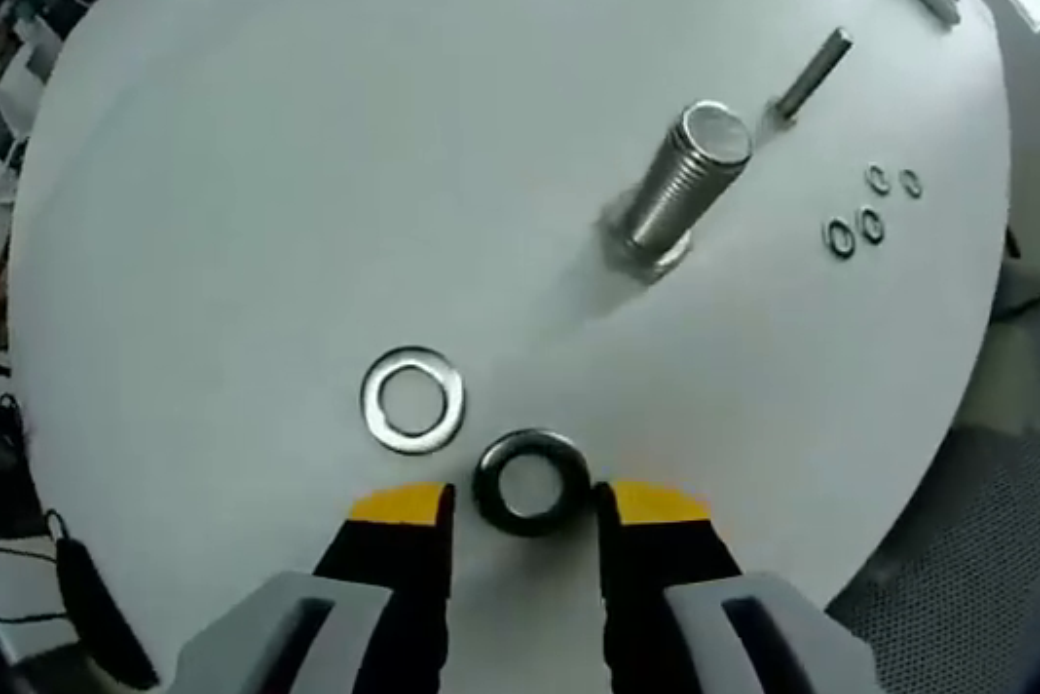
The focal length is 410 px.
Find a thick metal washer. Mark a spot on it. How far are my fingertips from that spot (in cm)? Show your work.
Where the fingertips would meet: at (511, 462), depth: about 12.4 cm
Thick metal washer: at (411, 357), depth: about 13.4 cm
Ahead = object depth - fingertip depth = 13.4 - 12.4 = 1.0 cm
Right of the fingertips: about -3.3 cm
Down from the fingertips: about -3.2 cm
Total distance = sqrt(ahead^2 + right^2 + down^2) = sqrt(1.0^2 + (-3.3)^2 + (-3.2)^2) = 4.7 cm
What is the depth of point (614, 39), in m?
0.164
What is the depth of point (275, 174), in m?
0.151
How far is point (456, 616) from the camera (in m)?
0.115
